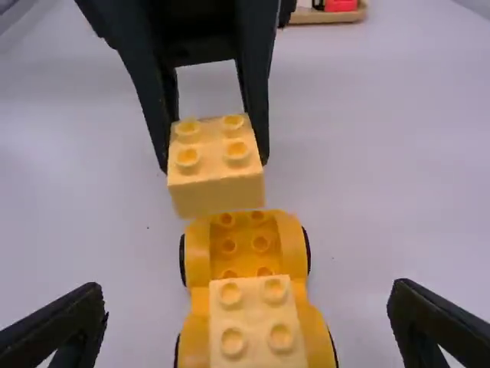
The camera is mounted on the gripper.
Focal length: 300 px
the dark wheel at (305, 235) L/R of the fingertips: Right
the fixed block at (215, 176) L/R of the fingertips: Left
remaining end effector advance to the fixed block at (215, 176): 2.0 centimetres
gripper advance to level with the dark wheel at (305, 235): 5.4 centimetres
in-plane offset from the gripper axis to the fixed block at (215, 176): Left 1.1 centimetres, up 3.3 centimetres
